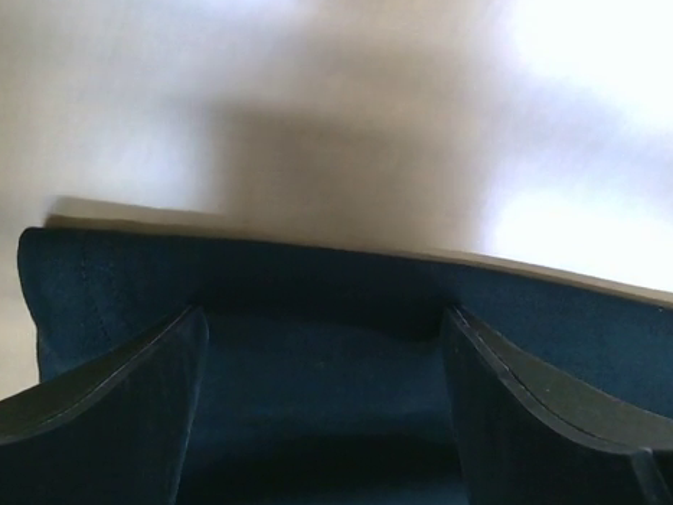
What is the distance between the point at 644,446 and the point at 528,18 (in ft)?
0.296

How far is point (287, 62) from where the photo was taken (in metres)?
0.123

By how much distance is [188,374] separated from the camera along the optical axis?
0.136 meters

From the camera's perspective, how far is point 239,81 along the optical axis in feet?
0.411

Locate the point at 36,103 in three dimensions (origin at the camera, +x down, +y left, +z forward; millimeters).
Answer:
(-34, 69, 130)

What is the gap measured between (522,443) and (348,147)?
2.98 inches

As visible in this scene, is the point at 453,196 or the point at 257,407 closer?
the point at 453,196

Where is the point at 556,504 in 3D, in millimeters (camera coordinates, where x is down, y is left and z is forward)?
(32, -28, 70)

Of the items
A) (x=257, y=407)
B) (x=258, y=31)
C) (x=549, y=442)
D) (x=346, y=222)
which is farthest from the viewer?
(x=257, y=407)

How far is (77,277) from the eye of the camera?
0.480 ft

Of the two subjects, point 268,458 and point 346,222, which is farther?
point 268,458

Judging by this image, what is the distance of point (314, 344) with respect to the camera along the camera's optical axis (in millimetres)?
156

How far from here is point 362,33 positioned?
0.120 meters

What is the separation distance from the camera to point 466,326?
5.01 inches

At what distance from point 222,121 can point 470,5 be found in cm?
6.0

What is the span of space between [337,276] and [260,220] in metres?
0.025

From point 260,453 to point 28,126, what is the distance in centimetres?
11.3

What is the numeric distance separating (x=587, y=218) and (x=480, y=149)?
33 mm

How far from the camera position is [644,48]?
11.8 centimetres

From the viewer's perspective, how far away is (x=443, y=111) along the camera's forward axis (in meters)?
0.127

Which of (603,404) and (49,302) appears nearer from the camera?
(603,404)

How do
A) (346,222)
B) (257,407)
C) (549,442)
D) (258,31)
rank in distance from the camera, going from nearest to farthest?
1. (549,442)
2. (258,31)
3. (346,222)
4. (257,407)

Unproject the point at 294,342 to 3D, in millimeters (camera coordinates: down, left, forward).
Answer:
(25, 11, 156)
